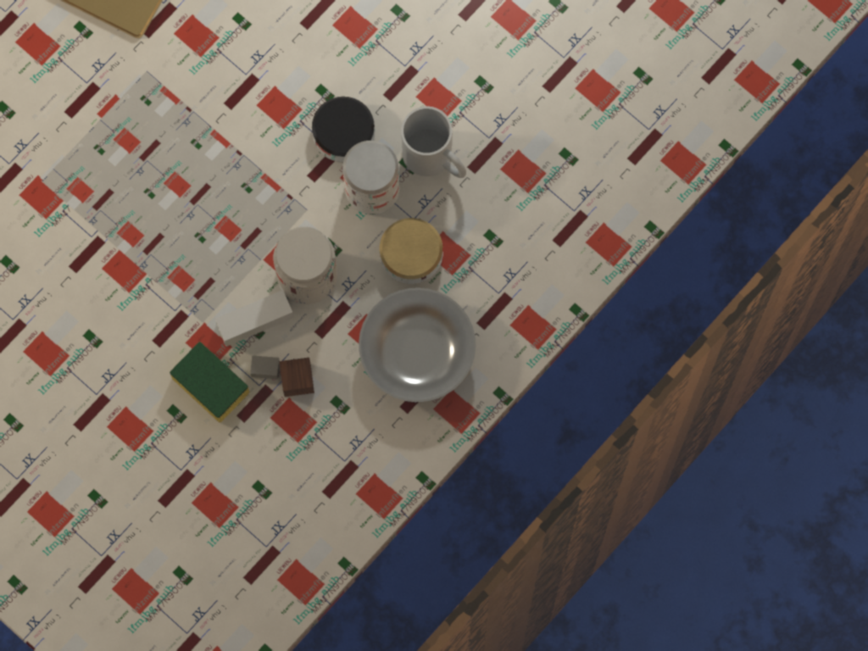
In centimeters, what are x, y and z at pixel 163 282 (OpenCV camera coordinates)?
(-36.5, -5.8, 418.3)

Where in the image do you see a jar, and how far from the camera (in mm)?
(305, 264), 4066 mm

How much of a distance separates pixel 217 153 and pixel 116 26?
8.94 inches

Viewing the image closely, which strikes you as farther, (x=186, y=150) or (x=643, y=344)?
(x=643, y=344)

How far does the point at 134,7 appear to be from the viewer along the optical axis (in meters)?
4.260

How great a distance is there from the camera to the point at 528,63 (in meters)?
4.252

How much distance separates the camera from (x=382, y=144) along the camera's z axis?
13.497 ft

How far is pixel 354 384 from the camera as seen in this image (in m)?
4.151

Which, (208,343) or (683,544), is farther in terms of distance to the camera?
(683,544)

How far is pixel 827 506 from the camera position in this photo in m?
4.922

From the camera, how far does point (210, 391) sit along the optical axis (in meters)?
4.111

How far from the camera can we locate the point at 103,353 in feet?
13.654

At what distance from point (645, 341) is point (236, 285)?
3.305ft

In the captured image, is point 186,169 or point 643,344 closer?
point 186,169

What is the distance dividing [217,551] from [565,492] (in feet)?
1.930

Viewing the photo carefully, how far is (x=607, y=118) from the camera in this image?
13.891 feet

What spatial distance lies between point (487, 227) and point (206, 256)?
0.382 meters

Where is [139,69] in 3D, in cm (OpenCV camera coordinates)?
(-40.3, -35.0, 425.2)
